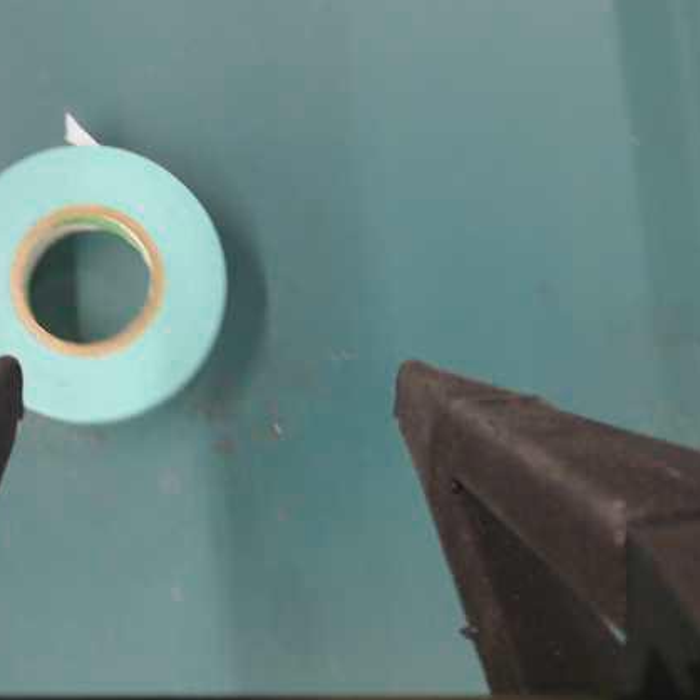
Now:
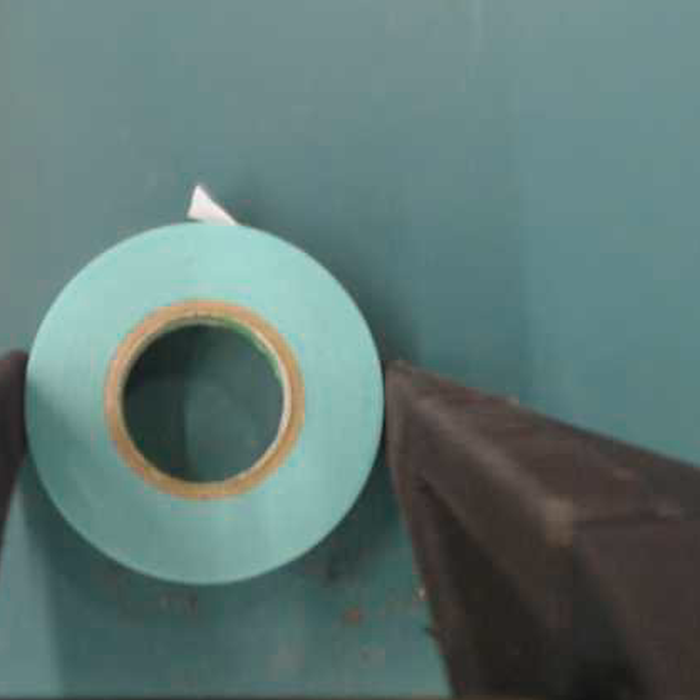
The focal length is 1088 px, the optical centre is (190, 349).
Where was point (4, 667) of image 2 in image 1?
out of view
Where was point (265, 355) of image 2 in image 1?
[132, 244]
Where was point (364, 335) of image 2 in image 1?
[207, 222]
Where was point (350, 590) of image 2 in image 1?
[218, 425]
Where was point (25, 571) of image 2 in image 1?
out of view
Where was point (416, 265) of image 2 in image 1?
[250, 170]
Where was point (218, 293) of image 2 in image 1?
[92, 199]
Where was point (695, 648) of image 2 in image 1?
on the gripper
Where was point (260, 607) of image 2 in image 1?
[149, 444]
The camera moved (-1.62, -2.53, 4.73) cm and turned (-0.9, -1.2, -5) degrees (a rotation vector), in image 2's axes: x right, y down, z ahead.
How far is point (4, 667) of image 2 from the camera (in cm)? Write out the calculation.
Match in image 1: out of view, so can't triangulate
Depth by eye ≈ 16.9 cm
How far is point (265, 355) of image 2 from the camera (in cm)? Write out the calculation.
Match in image 1: (132, 244)
Lens distortion: small
With the camera's turn undone = (132, 244) rotated by (0.9, 1.2, 5) degrees = (165, 223)
Shift in y = 223 − 355 = -132 px
Pixels from centre = 223 − 349 = -126 px
Depth = (focal length × move down − pixels from centre × move ahead) / shift = (1088 × (-2.53) − (-126) × 4.73) / (-132) = (-2752.64 − (-595.98)) / (-132) = -2156.66 / (-132) = 16.3 cm
